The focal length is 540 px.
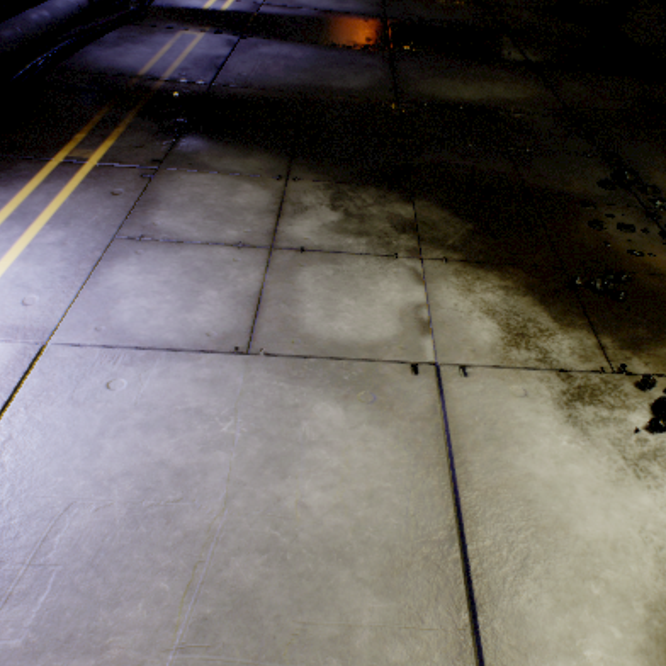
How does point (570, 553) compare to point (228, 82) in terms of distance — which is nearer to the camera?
point (570, 553)

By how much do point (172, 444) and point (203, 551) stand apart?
1.30ft

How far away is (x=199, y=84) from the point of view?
14.4 ft

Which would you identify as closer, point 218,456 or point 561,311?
point 218,456

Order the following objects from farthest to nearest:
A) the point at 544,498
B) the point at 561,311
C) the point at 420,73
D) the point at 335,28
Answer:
1. the point at 335,28
2. the point at 420,73
3. the point at 561,311
4. the point at 544,498

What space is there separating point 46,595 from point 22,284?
140 centimetres

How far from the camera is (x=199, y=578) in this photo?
1535 millimetres

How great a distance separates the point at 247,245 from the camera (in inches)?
108

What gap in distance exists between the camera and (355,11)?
6711 mm

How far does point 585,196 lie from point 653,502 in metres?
2.24

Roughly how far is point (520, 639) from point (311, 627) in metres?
0.55

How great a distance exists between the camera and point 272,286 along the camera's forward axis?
250cm

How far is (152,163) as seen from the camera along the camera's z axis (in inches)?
131

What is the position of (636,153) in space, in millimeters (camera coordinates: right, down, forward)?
(2321, -1368, 3912)

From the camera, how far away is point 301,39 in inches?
218

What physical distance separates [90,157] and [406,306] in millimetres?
2182

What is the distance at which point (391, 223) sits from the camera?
296cm

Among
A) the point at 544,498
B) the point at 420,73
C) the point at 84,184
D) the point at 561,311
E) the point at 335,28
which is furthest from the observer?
the point at 335,28

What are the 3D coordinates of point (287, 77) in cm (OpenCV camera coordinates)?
(-36, -219, 466)

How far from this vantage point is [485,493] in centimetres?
174

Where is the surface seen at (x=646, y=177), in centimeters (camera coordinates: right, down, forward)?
(221, -110, 361)

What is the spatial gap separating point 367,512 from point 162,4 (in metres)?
6.50

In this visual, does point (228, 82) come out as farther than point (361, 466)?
Yes
